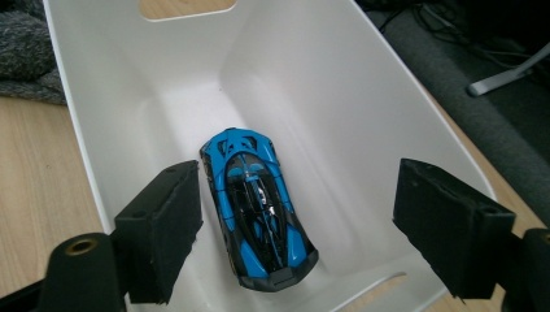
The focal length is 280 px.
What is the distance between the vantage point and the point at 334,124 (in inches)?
10.69

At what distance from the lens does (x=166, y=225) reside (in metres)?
0.070

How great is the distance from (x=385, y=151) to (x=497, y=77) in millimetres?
1788

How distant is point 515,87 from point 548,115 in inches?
8.45

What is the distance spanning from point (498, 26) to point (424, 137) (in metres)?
2.134

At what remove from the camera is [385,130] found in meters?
0.218

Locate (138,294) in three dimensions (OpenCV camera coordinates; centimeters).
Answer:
(-3.3, 3.3, 6.7)

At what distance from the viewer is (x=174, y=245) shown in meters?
0.075

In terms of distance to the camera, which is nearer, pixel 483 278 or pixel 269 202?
pixel 483 278

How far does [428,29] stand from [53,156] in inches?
75.40

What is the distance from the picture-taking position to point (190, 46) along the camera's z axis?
0.270 m

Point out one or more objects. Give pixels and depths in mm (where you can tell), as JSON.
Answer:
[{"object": "bin", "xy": [363, 85], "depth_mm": 223}, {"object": "handle cut-out", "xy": [188, 9]}, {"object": "blue toy car", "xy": [256, 200], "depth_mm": 218}]

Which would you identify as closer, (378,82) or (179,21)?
(378,82)

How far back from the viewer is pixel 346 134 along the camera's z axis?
0.261 meters

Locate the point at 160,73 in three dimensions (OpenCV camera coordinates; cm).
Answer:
(-11.5, -8.3, 28.4)

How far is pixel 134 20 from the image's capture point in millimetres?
221

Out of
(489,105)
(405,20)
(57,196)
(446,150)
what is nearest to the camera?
(446,150)

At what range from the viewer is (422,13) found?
1691mm
